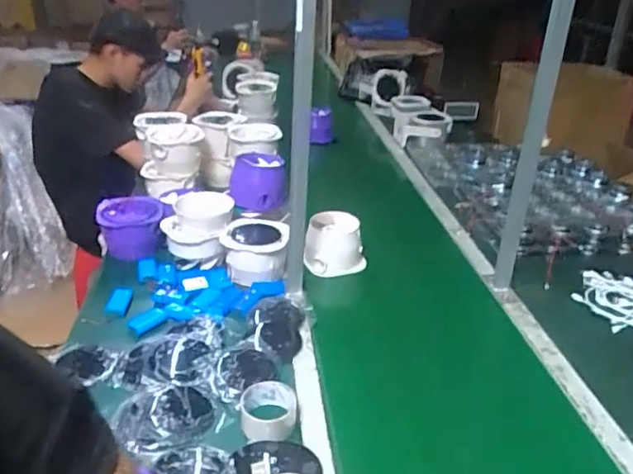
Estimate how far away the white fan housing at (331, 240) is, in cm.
129.0
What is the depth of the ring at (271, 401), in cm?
83.5
